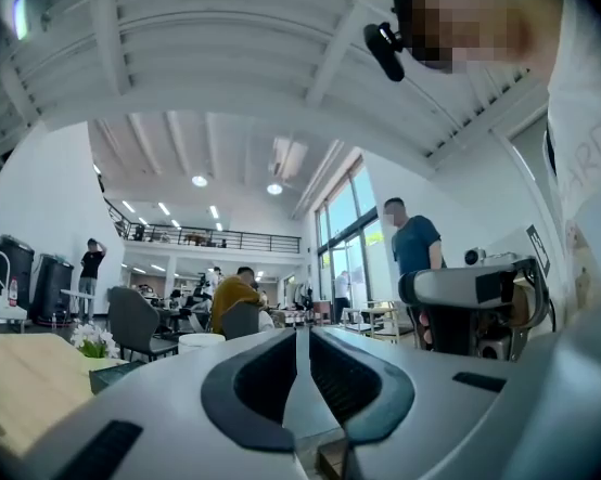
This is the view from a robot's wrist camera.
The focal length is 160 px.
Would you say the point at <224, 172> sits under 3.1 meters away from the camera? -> No.
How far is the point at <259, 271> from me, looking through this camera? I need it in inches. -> 255.8 inches from the camera.
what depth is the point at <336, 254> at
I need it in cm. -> Maybe 502.8 centimeters.
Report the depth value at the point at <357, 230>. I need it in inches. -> It's about 161.0 inches away.
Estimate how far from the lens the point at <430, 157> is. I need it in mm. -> The depth is 1906 millimeters.
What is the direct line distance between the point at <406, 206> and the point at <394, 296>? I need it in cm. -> I get 152.1 centimeters.
